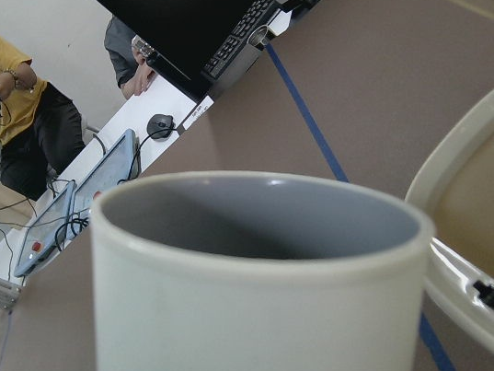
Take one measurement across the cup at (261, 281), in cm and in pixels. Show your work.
Actual size ≈ 7.6 cm
Opposite edges: (94, 281), (422, 281)
Size in pixels = 422 - 94 = 328 px
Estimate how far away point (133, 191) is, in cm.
12.8
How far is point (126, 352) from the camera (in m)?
0.09
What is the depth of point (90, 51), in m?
2.63
